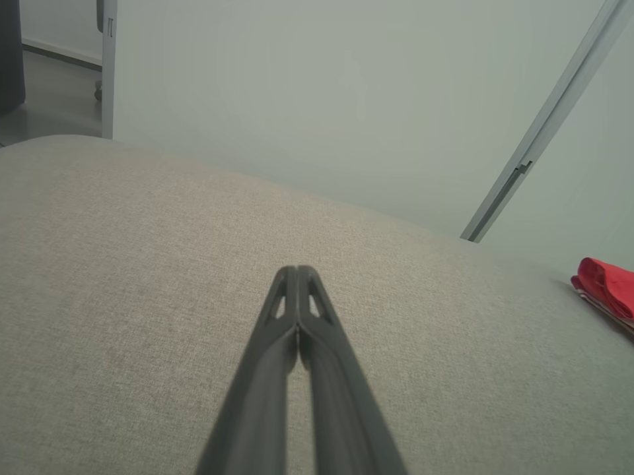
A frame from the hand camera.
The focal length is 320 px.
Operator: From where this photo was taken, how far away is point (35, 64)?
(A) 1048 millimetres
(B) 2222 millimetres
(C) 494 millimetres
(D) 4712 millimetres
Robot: B
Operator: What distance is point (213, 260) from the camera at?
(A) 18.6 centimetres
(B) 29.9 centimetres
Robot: B
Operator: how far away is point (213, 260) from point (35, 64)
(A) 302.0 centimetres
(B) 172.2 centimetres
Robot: A
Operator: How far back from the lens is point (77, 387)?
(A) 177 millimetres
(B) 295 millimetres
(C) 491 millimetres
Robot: A
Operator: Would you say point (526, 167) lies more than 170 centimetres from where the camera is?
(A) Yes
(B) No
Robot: B
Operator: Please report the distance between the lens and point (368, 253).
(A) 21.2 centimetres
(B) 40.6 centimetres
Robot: B
